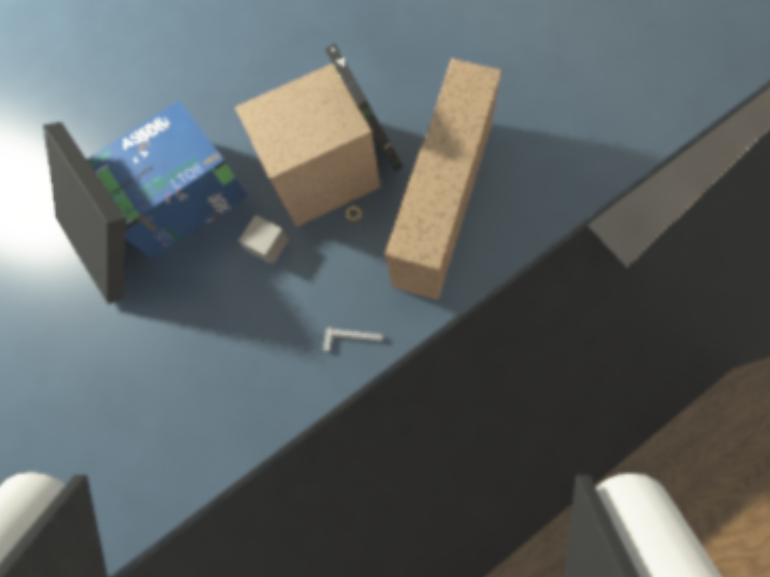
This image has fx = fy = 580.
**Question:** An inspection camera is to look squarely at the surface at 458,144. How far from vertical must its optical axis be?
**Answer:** 0°

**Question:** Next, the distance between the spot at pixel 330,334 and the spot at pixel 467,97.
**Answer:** 22.4 centimetres

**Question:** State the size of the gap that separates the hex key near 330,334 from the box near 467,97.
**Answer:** 4.3 centimetres

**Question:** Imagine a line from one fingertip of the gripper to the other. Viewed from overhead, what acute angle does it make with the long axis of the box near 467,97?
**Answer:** 73°

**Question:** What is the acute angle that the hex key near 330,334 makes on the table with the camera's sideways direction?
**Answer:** 7°

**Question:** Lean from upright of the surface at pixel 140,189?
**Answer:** 90°

